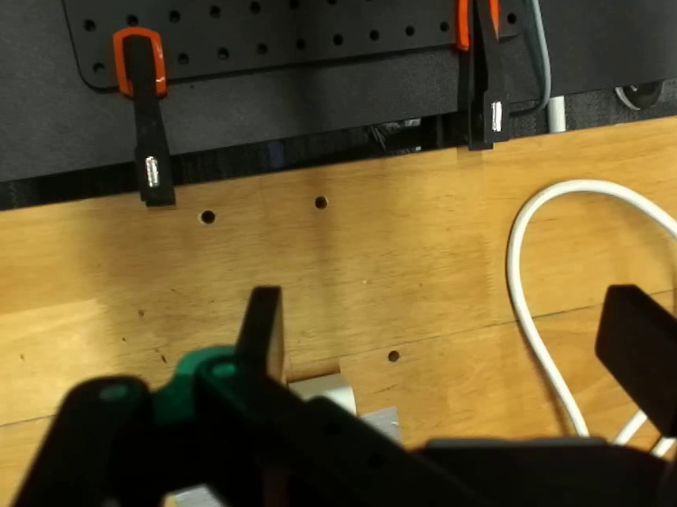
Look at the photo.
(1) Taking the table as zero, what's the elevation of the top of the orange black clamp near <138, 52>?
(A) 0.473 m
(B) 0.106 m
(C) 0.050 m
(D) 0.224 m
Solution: (C)
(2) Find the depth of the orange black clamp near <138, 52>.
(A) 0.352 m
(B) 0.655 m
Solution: (A)
